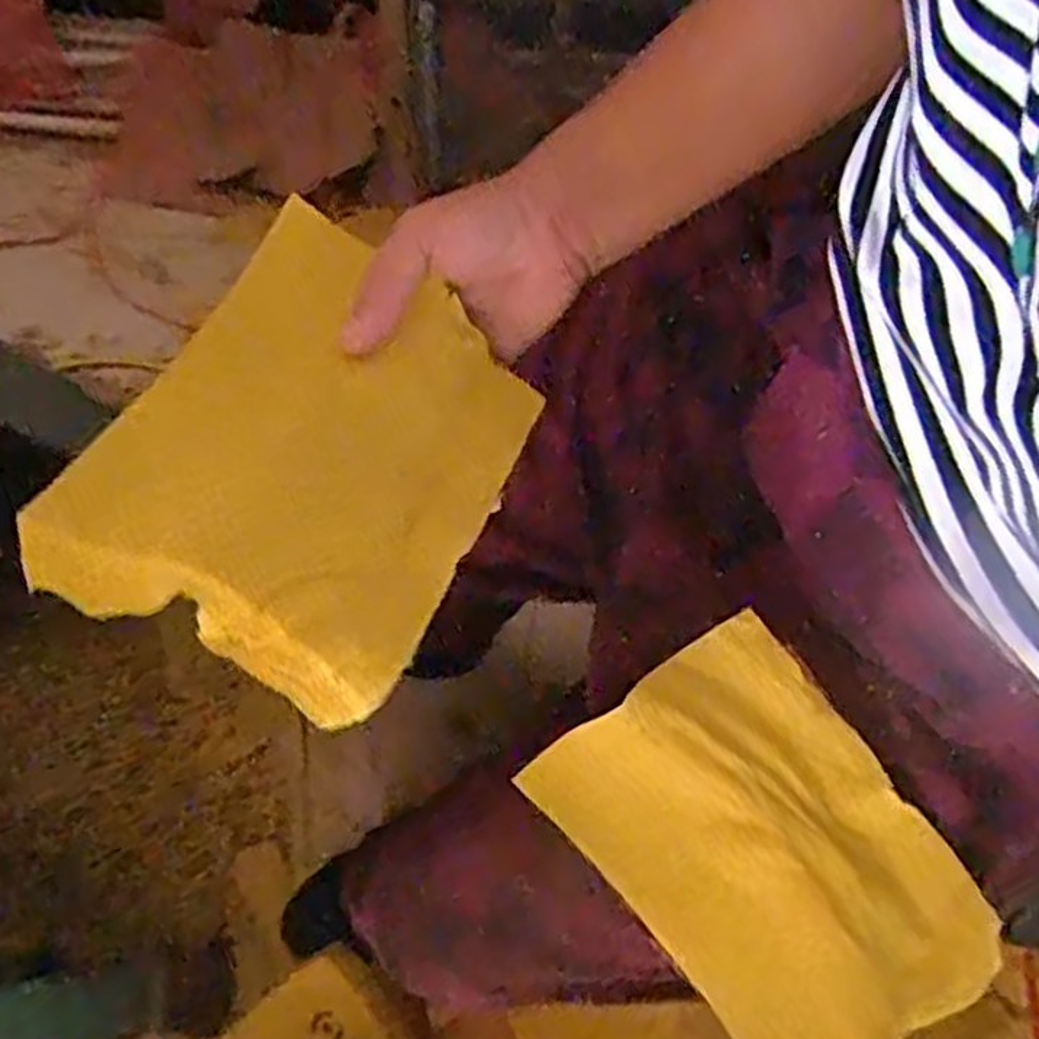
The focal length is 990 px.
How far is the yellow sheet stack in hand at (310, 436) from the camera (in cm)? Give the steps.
Endpoints: (337, 223), (97, 620)
Actual size ≈ 18.3 cm
Apparent size = √((337 - 97)² + (620 - 223)²) = 464 px
Depth = focal length · actual size / apparent size = 990 · 18.3 / 464 = 39.0 cm
